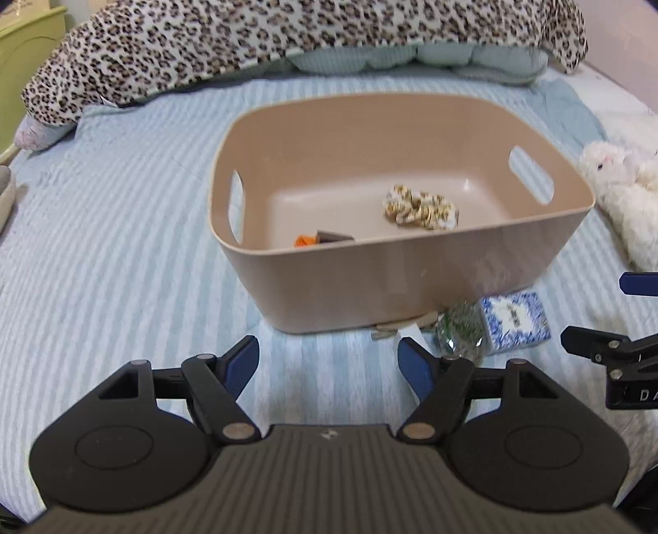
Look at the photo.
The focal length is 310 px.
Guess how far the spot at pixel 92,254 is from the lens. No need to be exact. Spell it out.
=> Thirty centimetres
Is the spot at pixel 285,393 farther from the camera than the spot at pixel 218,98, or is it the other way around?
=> The spot at pixel 218,98
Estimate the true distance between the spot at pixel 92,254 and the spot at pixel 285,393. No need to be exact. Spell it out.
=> Thirty centimetres
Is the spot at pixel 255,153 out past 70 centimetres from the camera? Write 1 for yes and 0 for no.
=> 0
